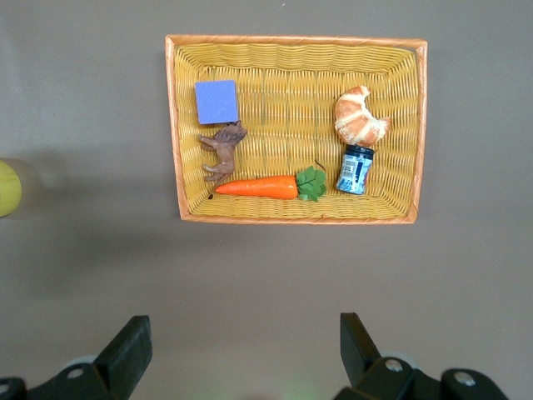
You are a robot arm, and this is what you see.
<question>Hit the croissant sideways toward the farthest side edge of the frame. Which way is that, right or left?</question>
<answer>left</answer>
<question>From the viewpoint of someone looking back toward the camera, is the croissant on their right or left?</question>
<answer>left</answer>
